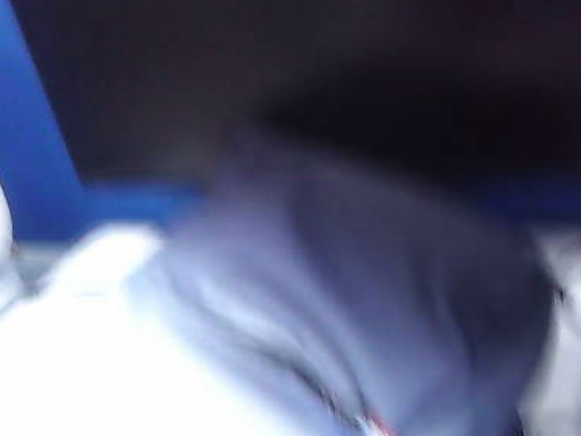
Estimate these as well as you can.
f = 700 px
Can you tell me whether the surface at 234,131 or the surface at 535,405 is closer to the camera? Reply in plain English. Answer: In the depth comparison of the surface at 234,131 and the surface at 535,405, the closer one is the surface at 535,405.
What's the camera's distance to the surface at 299,151? Reply in plain English. Answer: The surface at 299,151 has a depth from the camera of 60.7 centimeters.
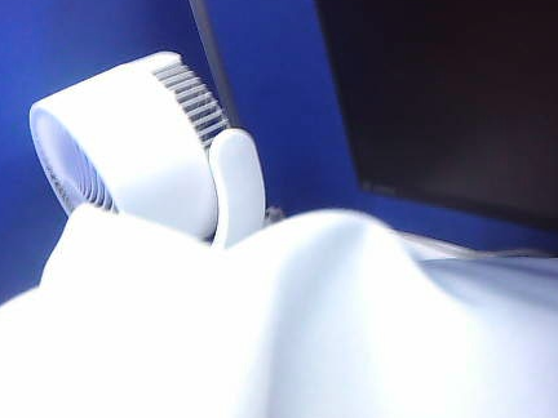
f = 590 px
Can you tell me whether the surface at 168,36 or the surface at 155,85 is closer to the camera? Reply in plain English. Answer: In the depth comparison of the surface at 168,36 and the surface at 155,85, the closer one is the surface at 155,85.
What's the camera's distance to the surface at 452,230? Reply in plain English. Answer: The surface at 452,230 has a depth from the camera of 60.6 centimeters.
